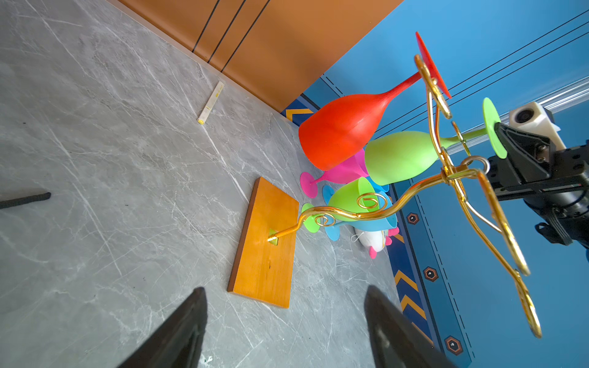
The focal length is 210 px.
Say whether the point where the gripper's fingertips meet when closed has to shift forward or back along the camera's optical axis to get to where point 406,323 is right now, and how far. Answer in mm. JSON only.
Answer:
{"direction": "back", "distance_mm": 24}

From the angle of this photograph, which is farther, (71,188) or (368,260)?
(368,260)

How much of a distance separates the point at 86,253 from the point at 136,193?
0.083 metres

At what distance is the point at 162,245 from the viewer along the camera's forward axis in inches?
11.44

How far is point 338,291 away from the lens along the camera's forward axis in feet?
1.709

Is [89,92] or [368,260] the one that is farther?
[368,260]

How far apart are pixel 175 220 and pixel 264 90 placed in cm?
41.3

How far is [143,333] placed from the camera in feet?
0.808

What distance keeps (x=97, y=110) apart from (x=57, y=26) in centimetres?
12.6

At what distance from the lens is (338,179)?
50.7 cm

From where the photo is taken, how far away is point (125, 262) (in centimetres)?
25.7

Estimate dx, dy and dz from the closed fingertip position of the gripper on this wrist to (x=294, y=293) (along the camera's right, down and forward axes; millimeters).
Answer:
(16, 165, 329)

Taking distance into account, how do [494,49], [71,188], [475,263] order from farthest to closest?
1. [475,263]
2. [494,49]
3. [71,188]

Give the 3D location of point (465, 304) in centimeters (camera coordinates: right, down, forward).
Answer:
(57.5, 37.2, 66.4)

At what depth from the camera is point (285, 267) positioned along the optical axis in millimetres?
402

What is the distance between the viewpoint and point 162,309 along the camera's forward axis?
26.6 centimetres

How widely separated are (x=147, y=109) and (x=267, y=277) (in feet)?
1.098

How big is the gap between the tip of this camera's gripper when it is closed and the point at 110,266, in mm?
263

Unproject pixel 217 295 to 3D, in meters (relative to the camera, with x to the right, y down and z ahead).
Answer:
(-0.108, 0.166, 0.318)

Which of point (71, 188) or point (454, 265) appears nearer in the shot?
point (71, 188)

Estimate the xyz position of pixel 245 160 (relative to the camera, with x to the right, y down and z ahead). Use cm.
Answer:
(-9.3, -4.1, 45.6)

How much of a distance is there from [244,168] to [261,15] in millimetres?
300

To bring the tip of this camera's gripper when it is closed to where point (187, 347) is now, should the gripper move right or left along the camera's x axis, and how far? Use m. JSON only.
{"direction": "left", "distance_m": 0.037}

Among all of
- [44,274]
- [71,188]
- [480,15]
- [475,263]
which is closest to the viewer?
[44,274]

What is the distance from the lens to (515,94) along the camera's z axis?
2.076 ft

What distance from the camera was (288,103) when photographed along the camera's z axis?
0.627 m

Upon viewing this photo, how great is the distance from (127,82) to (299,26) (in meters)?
0.350
